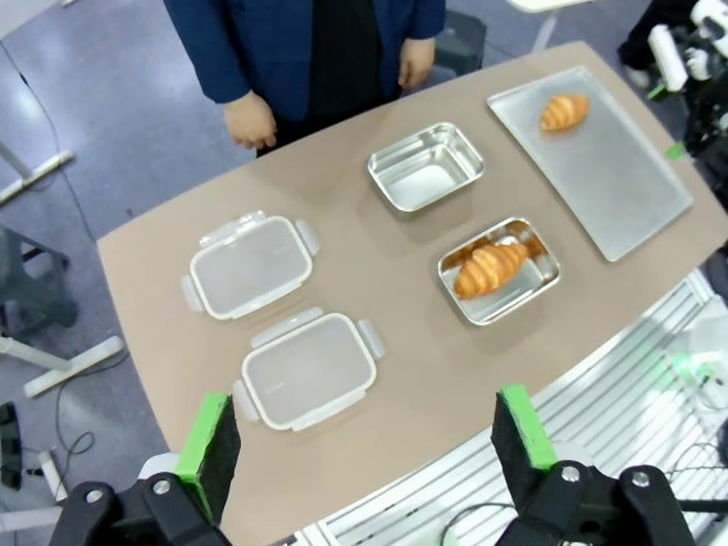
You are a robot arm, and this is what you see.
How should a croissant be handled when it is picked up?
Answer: It should be grasped gently around its sides with light force so that the pastry is not crushed.
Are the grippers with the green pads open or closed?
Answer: They appear open.
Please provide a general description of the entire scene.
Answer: A tan table holds two clear-topped lids with side clips, two metal containers, and a flat metal tray. One croissant rests in a metal container and another lies on the tray. A person in a dark blue jacket stands at the far side of the table, while black gripper parts with green pads are visible in the foreground.
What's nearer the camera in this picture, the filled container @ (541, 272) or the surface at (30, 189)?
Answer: The filled container @ (541, 272).
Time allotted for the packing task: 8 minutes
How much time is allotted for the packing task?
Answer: The time allotted for the packing task is 8 minutes.
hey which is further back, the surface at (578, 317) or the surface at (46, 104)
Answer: The surface at (46, 104).
